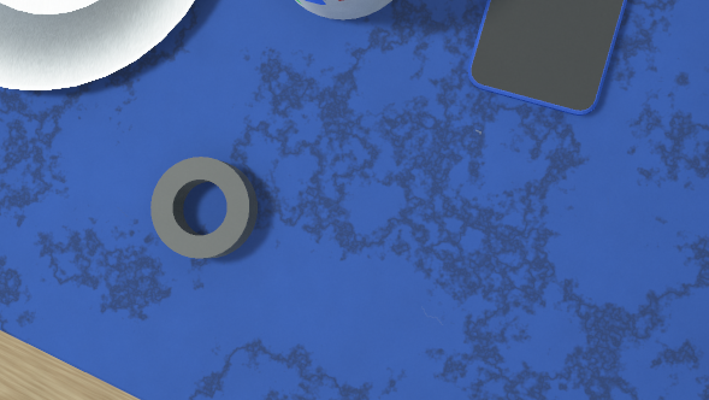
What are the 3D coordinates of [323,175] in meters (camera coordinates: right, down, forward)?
(-0.018, -0.014, 0.616)

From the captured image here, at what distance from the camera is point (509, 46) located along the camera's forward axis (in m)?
0.59

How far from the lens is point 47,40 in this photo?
2.089 feet

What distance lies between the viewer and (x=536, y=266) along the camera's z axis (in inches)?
23.38

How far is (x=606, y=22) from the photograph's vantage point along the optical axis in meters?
0.59

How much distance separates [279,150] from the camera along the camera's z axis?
621mm

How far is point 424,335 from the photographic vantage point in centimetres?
60.2

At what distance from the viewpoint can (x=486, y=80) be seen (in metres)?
0.59

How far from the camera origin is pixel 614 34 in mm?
586

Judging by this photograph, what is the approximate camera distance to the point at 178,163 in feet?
2.00
